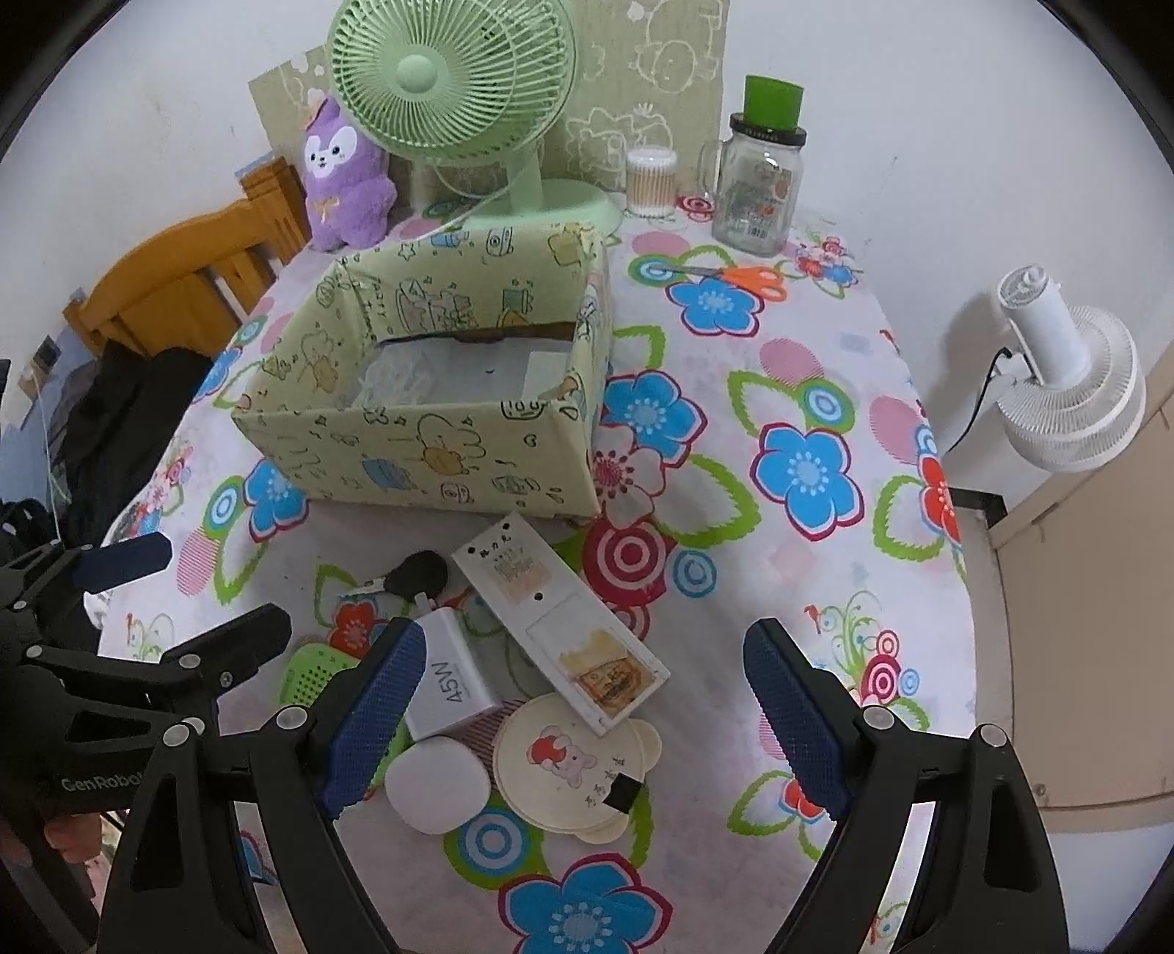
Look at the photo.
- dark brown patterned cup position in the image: Not in the image
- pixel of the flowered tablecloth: (771, 412)
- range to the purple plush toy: 36.9cm
